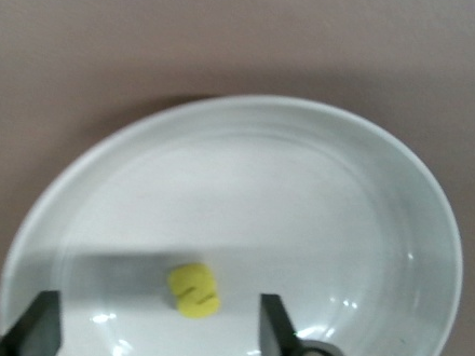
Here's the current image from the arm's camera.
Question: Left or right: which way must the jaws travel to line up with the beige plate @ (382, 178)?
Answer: right

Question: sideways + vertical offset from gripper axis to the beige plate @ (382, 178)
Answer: right 9.2 centimetres; up 4.9 centimetres

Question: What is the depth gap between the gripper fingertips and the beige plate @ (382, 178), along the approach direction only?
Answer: ~1.6 centimetres

